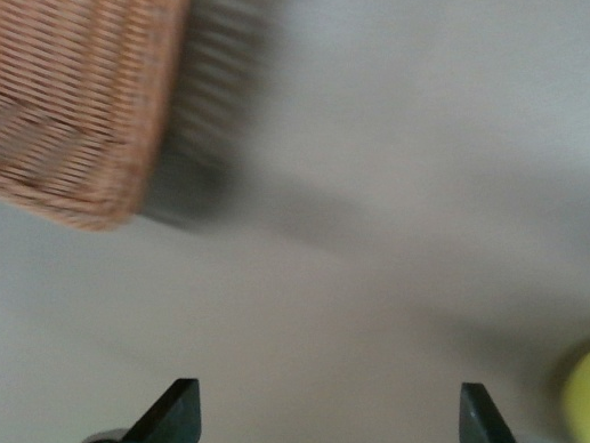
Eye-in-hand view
three-part TCP move to the brown basket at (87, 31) (inches)	left: 6.2, up: 7.1, forward: 4.9
